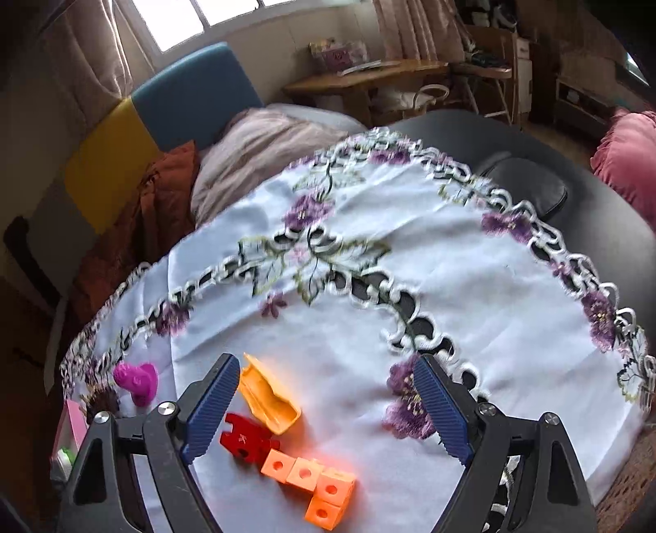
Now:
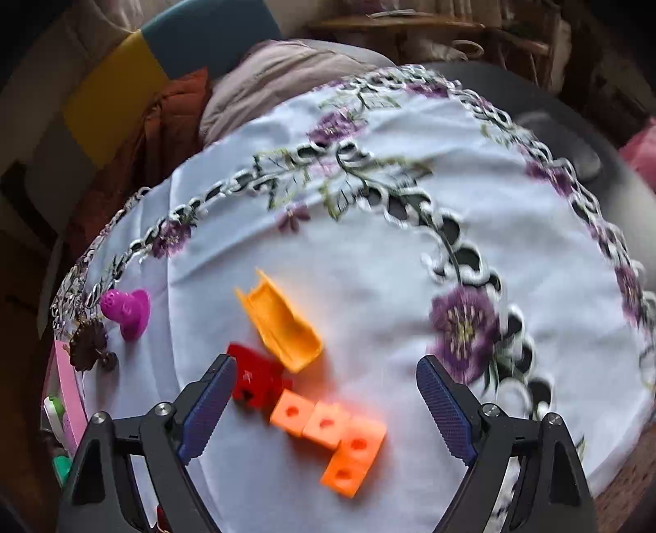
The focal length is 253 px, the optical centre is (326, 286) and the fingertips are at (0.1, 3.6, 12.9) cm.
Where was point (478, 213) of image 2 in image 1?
[433, 282]
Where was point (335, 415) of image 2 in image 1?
[311, 466]
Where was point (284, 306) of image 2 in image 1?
[267, 385]
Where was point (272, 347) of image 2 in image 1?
[260, 416]
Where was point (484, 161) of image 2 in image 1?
[440, 227]
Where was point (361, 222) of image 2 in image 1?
[329, 305]
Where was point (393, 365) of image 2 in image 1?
[360, 425]
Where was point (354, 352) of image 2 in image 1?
[326, 417]
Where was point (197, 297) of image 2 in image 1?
[199, 373]
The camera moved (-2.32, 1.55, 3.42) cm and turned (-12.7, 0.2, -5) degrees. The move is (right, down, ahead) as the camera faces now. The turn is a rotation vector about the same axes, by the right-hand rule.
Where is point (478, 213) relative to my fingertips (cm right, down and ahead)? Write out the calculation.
In image 1: (433, 282)
Lens distortion: too large to triangulate
Depth by eye ≈ 15.7 cm
Right of the camera ≈ 11.2 cm
Down from the camera ≈ -5.4 cm
From the fingertips = (right, down, depth) - fingertips = (11.2, -5.4, 15.7) - (0.1, 3.6, 12.9) = (11.1, -9.0, 2.8) cm
Between the fingers? no
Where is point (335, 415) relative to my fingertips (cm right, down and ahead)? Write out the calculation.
In image 1: (311, 466)
Lens distortion: too large to triangulate
Depth by eye ≈ 11.7 cm
Right of the camera ≈ 0.5 cm
Down from the camera ≈ 6.5 cm
From the fingertips = (right, down, depth) - fingertips = (0.5, 6.5, 11.7) - (0.1, 3.6, 12.9) = (0.4, 2.9, -1.2) cm
Between the fingers? no
